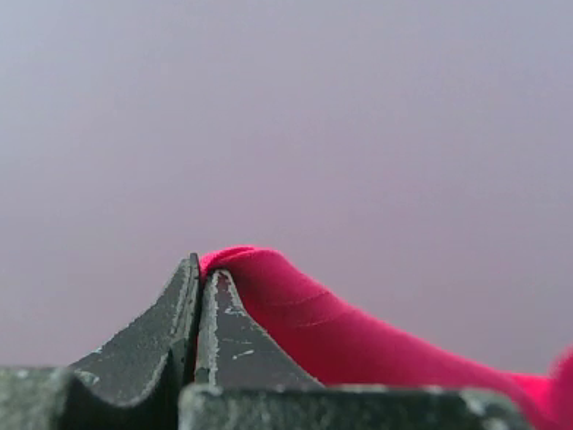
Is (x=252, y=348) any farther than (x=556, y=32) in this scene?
No

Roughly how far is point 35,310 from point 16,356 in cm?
6.5

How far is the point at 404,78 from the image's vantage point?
2.816ft

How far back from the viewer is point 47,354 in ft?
2.405

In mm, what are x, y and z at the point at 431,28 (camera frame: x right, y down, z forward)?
(213, -276, 864)

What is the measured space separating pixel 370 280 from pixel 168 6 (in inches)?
19.11

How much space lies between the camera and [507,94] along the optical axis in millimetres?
918

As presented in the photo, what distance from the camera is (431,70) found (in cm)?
87.2

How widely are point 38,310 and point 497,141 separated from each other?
723 mm

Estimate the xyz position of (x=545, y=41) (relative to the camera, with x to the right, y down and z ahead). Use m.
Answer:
(0.404, -0.271, 0.930)

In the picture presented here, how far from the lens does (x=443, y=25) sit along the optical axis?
2.854ft

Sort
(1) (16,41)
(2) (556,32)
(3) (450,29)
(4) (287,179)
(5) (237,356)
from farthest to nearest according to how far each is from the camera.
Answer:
(2) (556,32) > (3) (450,29) > (4) (287,179) > (1) (16,41) > (5) (237,356)

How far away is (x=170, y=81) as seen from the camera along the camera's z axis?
2.477 feet

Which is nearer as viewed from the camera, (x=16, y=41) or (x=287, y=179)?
(x=16, y=41)

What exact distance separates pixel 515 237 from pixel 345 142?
1.094ft

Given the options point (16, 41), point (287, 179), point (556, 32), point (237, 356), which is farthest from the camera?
point (556, 32)

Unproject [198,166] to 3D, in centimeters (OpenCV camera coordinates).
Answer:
(-12.2, -6.7, 77.8)

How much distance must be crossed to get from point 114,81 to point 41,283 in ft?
0.931

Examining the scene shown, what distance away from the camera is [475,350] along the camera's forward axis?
0.955m

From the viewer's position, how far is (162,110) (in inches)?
29.78

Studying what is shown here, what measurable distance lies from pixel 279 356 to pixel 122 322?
71.8cm

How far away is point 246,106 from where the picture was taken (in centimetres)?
79.0

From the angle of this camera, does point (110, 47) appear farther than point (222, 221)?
No
